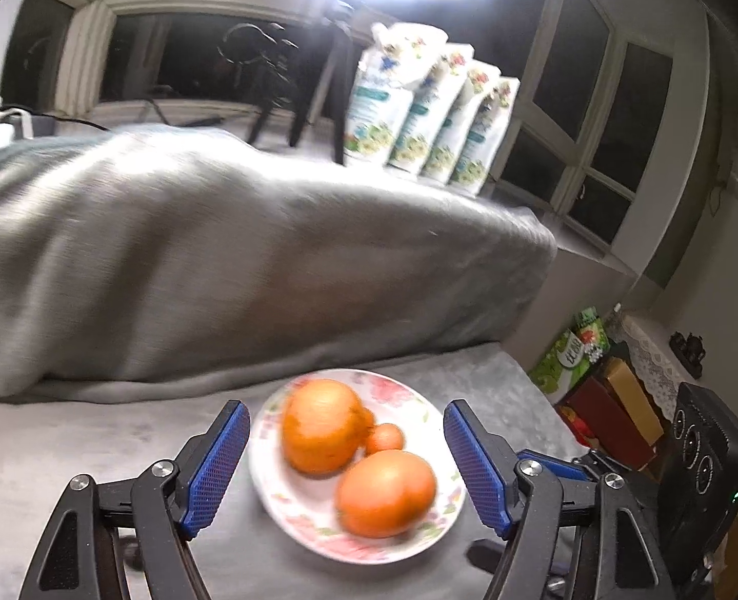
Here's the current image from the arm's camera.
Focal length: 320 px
(1) How far is it from the spot at <610, 259> over to the spot at <121, 529>?
[A] 41cm
[B] 121cm
[C] 208cm
[D] 70cm
Solution: C
(2) How far is it from the spot at <380, 302> over to the spot at <381, 429>?
[A] 7cm
[B] 21cm
[C] 12cm
Solution: C
(3) How far is it from the spot at <599, 337> over to the spot at <298, 334>?
[A] 122cm
[B] 73cm
Solution: B
(4) what depth is the spot at <610, 259> at
[A] 142cm
[B] 1452cm
[C] 308cm
[D] 669cm
Solution: A
(5) Find the distance between the spot at <155, 177> and the camera.
[A] 15cm
[B] 9cm
Solution: A
(6) Report the depth difference of the spot at <380, 302> with respect to the spot at <381, 429>.
[A] 6cm
[B] 2cm
[C] 3cm
Solution: A
(7) How far is the spot at <121, 529> from me, looking through this camera?
[A] 66cm
[B] 38cm
[C] 21cm
[D] 12cm
Solution: D
(8) Please identify which of the spot at <298, 334> and the spot at <599, 337> is nearest the camera.
[A] the spot at <599, 337>
[B] the spot at <298, 334>
Solution: B
